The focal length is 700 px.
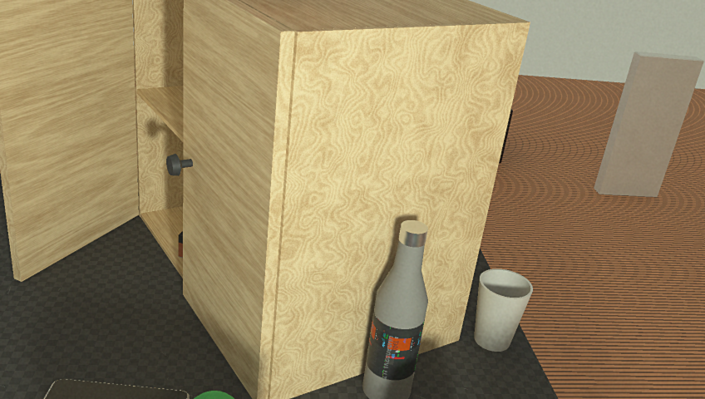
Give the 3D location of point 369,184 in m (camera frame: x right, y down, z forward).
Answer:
(0.018, -0.016, 0.754)

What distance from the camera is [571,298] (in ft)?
8.545

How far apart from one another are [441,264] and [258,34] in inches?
14.95

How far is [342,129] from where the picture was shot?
0.701 meters

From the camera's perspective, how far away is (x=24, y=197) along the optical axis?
0.940 metres

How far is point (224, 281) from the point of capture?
842mm

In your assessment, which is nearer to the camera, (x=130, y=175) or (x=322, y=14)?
(x=322, y=14)

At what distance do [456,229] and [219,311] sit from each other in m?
0.310

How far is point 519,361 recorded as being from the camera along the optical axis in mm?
950

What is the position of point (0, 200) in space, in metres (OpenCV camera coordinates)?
(-0.588, 0.002, 1.175)

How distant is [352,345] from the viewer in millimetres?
857

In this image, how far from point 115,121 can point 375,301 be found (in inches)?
19.75

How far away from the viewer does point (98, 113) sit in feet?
3.352

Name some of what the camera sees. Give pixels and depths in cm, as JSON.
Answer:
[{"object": "bottle", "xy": [398, 319], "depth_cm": 78.9}, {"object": "cup", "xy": [499, 308], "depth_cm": 92.2}]

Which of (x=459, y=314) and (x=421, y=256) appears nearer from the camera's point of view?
(x=421, y=256)

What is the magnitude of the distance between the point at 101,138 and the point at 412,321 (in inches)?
21.83

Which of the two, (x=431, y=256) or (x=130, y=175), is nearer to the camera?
(x=431, y=256)

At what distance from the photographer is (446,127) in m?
0.779
